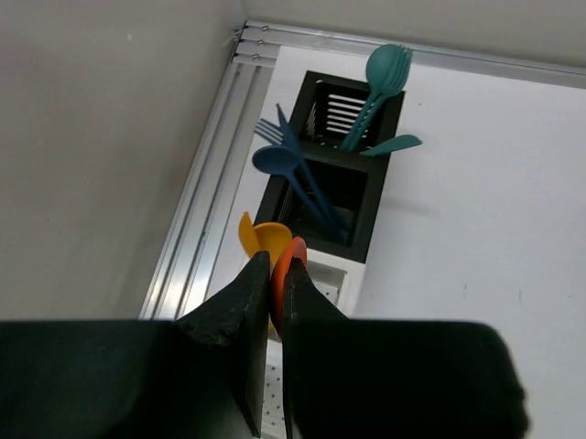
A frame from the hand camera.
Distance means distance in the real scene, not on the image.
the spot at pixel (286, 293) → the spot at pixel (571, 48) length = 638 mm
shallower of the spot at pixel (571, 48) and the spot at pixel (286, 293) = the spot at pixel (286, 293)
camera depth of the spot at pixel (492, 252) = 441 mm
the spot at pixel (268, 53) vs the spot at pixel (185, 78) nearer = the spot at pixel (185, 78)
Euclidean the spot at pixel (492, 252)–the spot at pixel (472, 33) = 332 mm
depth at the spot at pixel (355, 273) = 311 mm
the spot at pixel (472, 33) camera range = 529 mm
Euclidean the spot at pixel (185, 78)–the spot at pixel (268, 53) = 160 mm
